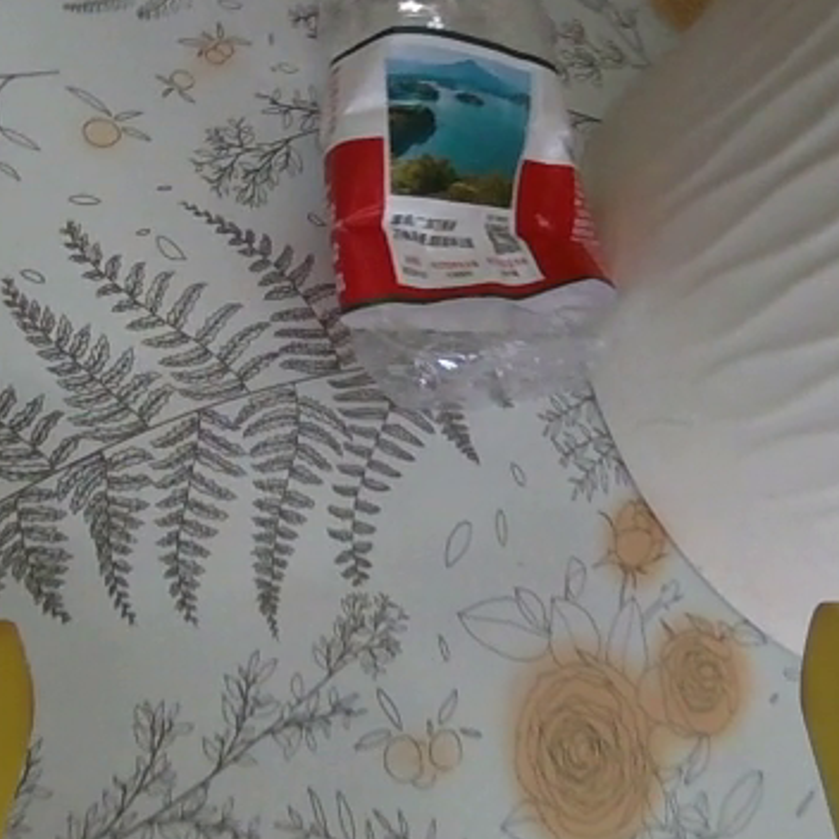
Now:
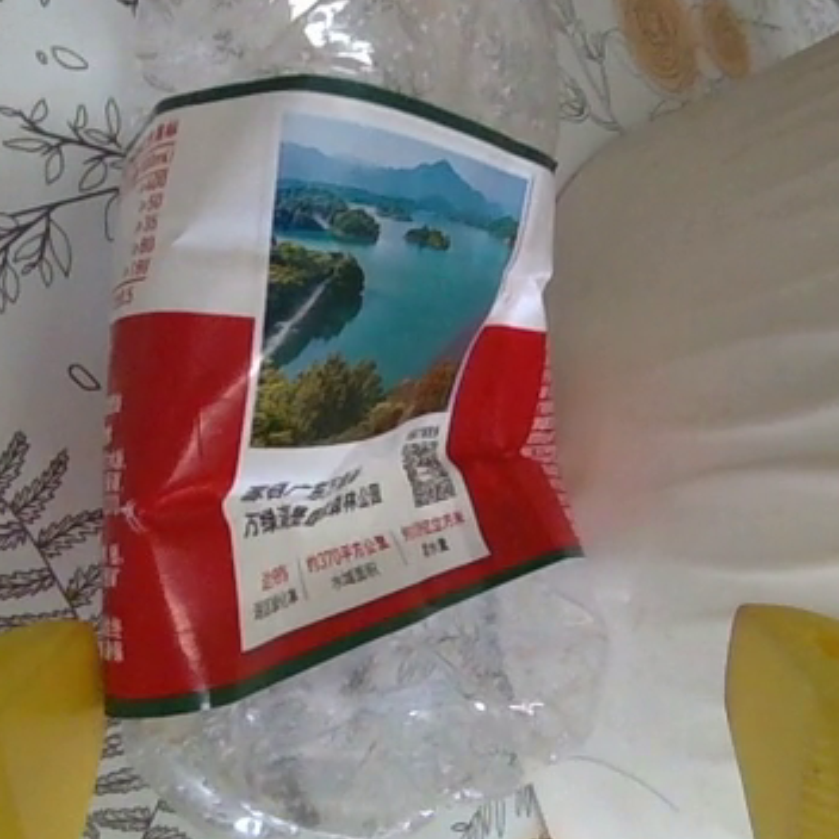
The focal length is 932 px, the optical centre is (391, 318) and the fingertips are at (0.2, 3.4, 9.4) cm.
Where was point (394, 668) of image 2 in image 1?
[488, 323]
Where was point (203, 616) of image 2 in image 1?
[376, 266]
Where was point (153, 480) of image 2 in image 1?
[347, 208]
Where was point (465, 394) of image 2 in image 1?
[522, 201]
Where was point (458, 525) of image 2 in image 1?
[524, 265]
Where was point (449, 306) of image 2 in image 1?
[489, 135]
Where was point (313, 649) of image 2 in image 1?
[438, 298]
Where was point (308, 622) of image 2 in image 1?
[433, 287]
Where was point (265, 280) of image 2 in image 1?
[387, 119]
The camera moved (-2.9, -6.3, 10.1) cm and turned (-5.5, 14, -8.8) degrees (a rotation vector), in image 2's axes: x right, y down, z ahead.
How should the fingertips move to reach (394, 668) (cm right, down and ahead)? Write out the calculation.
Same point in image 1: (488, 323)
Lens distortion: small
With the camera's turn undone = (488, 323) rotated by (5.5, -14, 8.8) degrees = (265, 230)
Disparity in y = 230 - 668 = -438 px
Pixels from centre = 230 - 318 = -88 px
Depth = (focal length * move down - pixels from centre * move ahead) / disparity = (932 * (-6.3) - (-88) * 10.1) / (-438) = (-5871.6 - (-888.8)) / (-438) = -4982.8 / (-438) = 11.4 cm
Right of the camera = (x - centre x) * depth / focal length = (394 - 391) * 11.4 / 932 = 0.0 cm
Down from the camera = (y - centre y) * depth / focal length = (668 - 318) * 11.4 / 932 = 4.3 cm
Offset = (right, down, depth) - fingertips = (0.0, 4.3, 11.4) - (0.2, 3.4, 9.4) = (-0.2, 0.9, 2.0) cm
Between the fingers? maybe
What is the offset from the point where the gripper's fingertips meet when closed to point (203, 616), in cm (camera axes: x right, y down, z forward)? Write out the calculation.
Same point in image 1: (376, 266)
Lens distortion: small
With the camera's turn undone = (376, 266) rotated by (5.5, -14, 8.8) degrees = (158, 152)
Disparity in y = 152 - 616 = -464 px
Pixels from centre = 152 - 318 = -166 px
Depth = (focal length * move down - pixels from centre * move ahead) / disparity = (932 * (-6.3) - (-166) * 10.1) / (-464) = (-5871.6 - (-1676.6)) / (-464) = -4195 / (-464) = 9.0 cm
Right of the camera = (x - centre x) * depth / focal length = (203 - 391) * 9.0 / 932 = -1.8 cm
Down from the camera = (y - centre y) * depth / focal length = (616 - 318) * 9.0 / 932 = 2.9 cm
Offset = (right, down, depth) - fingertips = (-1.8, 2.9, 9.0) - (0.2, 3.4, 9.4) = (-2.0, -0.5, -0.4) cm
Between the fingers? yes
